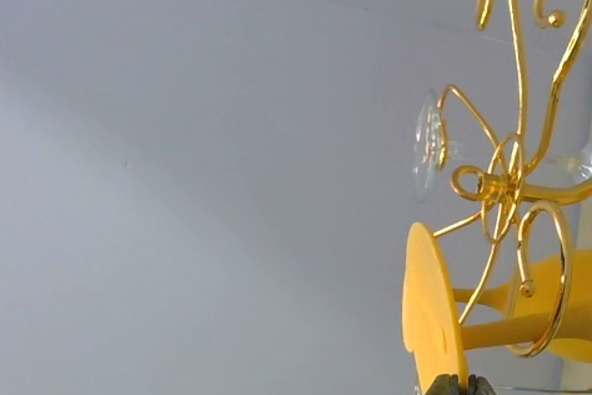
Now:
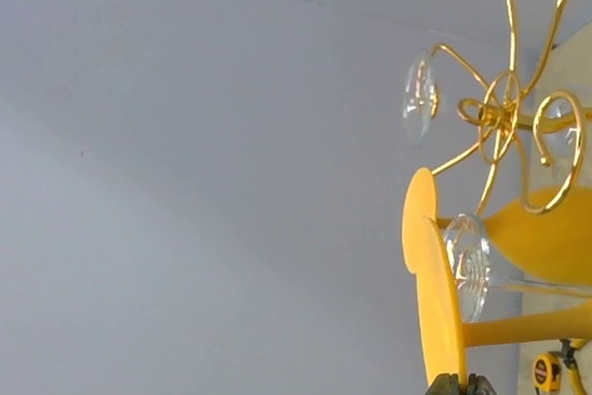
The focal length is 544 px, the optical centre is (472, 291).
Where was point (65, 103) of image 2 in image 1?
[111, 114]
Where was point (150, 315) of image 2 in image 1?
[184, 327]
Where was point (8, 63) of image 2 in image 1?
[60, 75]
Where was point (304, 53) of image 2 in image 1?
[347, 61]
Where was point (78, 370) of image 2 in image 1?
[114, 379]
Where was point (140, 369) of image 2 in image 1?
[173, 380]
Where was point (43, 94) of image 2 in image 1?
[90, 105]
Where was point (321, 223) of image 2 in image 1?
[358, 239]
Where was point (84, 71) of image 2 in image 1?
[130, 82]
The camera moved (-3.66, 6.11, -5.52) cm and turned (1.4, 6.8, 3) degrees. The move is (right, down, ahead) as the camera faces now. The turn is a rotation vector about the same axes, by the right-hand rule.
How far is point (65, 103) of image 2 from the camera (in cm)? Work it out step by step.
Same point in image 1: (111, 114)
Lens distortion: too large to triangulate
Estimated depth ≈ 74.9 cm
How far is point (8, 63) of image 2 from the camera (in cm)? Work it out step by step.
Same point in image 1: (60, 75)
Lens distortion: too large to triangulate
Estimated depth ≈ 72.5 cm
